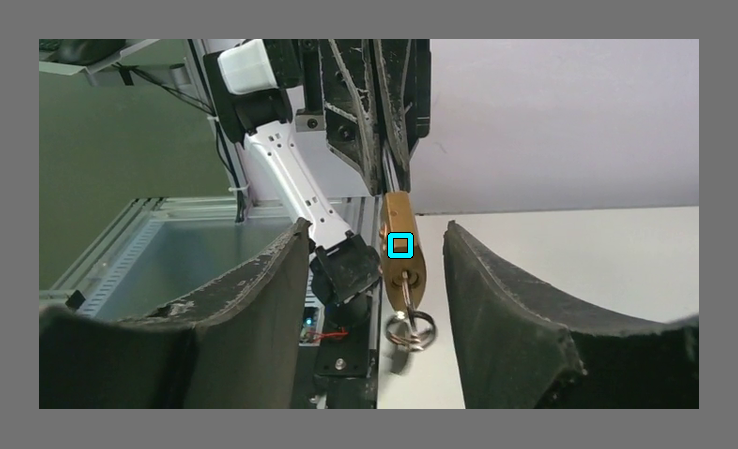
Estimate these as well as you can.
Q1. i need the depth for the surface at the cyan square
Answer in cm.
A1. 11.7 centimeters

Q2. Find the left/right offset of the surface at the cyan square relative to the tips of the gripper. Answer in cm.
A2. 0.7 centimeters right

